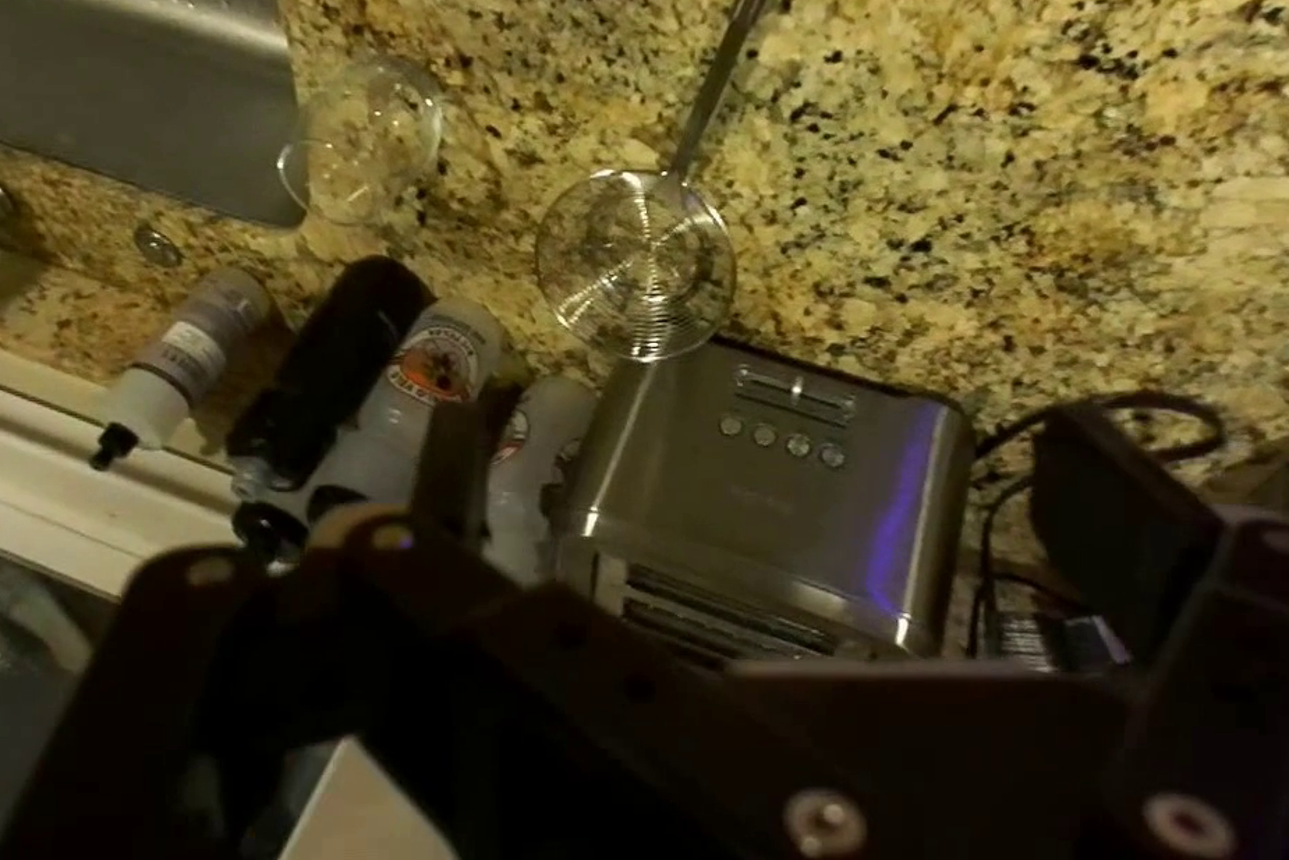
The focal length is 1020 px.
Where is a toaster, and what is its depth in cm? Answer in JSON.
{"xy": [755, 516], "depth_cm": 65.8}
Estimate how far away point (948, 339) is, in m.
0.697
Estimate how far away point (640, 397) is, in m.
0.718
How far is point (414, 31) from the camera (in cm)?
66.9
